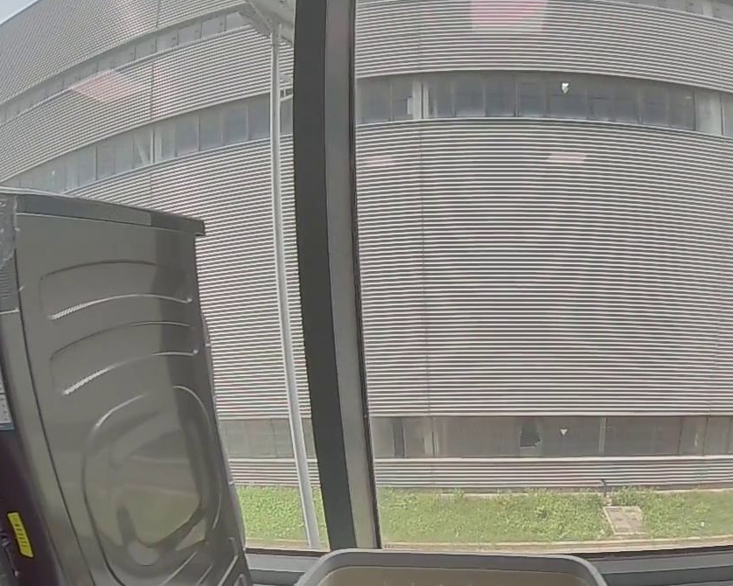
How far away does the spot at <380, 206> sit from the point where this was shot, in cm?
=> About 98.0cm.
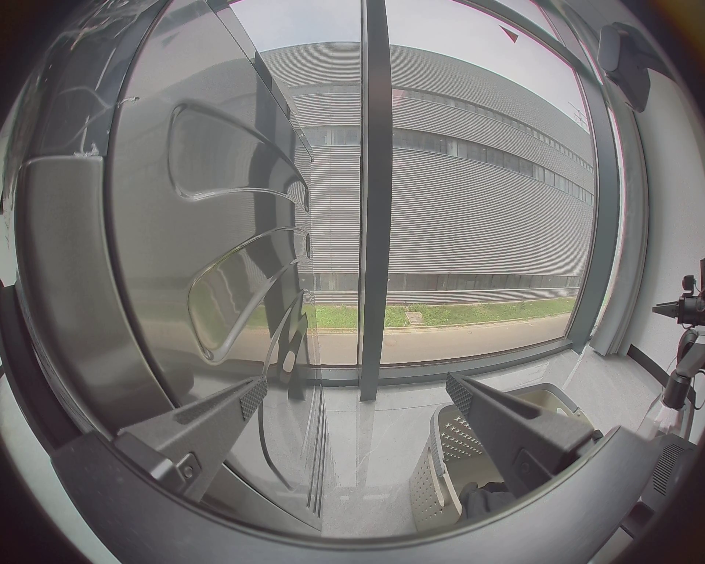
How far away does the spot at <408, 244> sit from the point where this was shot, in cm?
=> About 68.3cm.
